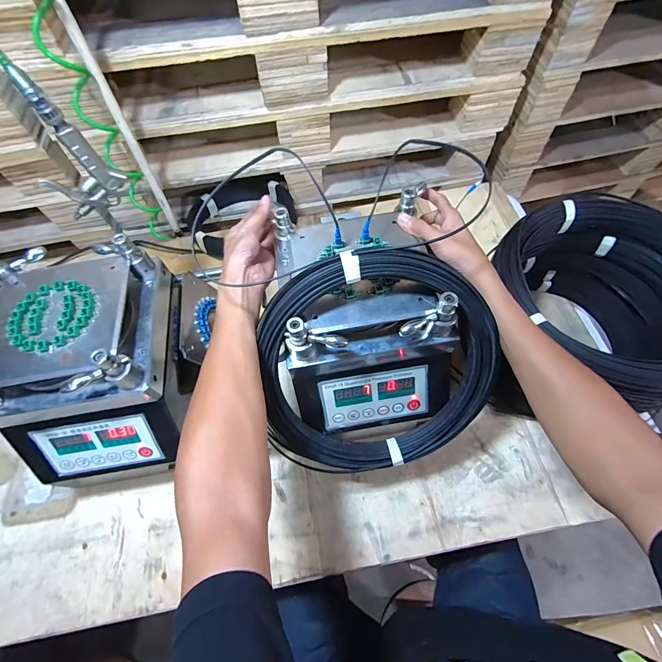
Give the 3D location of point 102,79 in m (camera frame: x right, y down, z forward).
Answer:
(-0.394, -0.434, 0.593)

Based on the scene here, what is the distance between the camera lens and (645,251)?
0.548 metres

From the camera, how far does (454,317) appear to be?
0.411 metres

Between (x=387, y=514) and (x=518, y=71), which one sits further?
(x=518, y=71)

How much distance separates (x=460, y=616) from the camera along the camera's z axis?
51.3 centimetres

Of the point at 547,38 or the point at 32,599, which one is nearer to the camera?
the point at 32,599

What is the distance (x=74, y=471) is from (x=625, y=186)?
1.620 m

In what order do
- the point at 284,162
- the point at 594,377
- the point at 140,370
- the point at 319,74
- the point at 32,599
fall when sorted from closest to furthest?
the point at 594,377
the point at 140,370
the point at 32,599
the point at 319,74
the point at 284,162

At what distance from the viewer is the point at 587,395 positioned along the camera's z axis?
350 millimetres

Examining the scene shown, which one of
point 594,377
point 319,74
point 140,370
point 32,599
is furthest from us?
point 319,74

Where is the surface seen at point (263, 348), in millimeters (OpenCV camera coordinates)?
(-80, 20, 408)

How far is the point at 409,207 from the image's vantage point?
1.569 feet

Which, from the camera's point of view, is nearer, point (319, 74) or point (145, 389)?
point (145, 389)

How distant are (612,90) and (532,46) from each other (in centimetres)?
32.3

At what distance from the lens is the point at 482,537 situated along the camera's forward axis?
1.754 feet

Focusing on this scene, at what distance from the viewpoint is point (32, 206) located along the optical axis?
2.844ft

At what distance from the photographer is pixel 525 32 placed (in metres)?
0.700

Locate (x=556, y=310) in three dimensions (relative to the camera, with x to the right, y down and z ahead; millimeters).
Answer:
(461, -42, 702)

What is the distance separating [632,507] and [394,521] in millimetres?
333

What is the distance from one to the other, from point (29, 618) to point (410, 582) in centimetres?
104.4

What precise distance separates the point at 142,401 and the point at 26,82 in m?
0.383

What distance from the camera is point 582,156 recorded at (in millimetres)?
1010

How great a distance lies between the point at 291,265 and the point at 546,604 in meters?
1.409
